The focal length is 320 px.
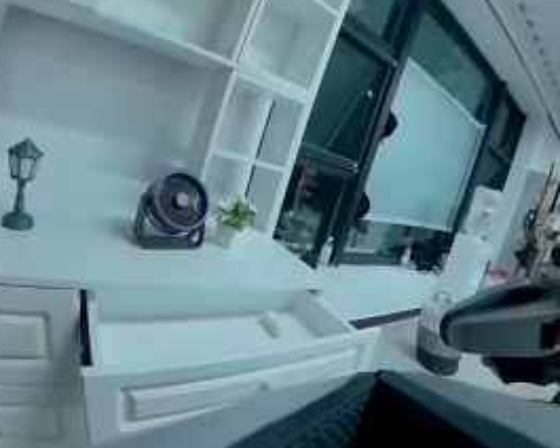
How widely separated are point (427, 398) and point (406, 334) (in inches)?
100.41

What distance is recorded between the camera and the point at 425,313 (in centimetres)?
191.5

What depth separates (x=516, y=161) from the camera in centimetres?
329.4

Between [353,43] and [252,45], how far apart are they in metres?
0.937

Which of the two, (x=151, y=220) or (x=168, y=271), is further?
(x=151, y=220)

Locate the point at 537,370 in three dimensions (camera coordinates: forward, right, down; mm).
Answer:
(187, 199, 122)

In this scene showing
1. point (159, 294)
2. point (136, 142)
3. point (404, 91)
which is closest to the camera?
point (159, 294)

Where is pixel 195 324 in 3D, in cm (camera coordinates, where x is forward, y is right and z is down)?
(76.7, -20.8, 23.9)

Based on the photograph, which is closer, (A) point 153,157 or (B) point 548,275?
(B) point 548,275

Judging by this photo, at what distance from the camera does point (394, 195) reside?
2457 mm

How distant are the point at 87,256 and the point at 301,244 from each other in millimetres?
1595

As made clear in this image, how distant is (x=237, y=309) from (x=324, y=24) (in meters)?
1.010

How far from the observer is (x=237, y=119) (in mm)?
1306

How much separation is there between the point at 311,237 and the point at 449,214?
1759 millimetres

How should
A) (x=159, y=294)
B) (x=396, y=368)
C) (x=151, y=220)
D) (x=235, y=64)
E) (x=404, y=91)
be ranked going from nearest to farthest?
(x=159, y=294) < (x=151, y=220) < (x=235, y=64) < (x=396, y=368) < (x=404, y=91)

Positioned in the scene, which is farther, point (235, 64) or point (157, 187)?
point (235, 64)

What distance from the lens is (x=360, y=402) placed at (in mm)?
91

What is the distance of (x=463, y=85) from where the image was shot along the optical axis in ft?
8.185

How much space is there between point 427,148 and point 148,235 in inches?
94.83

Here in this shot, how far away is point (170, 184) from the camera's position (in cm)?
80.5

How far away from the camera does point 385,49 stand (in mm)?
1864

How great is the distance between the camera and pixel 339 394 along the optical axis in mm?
91

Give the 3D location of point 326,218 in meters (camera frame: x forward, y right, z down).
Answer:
(2.193, 0.317, -0.037)
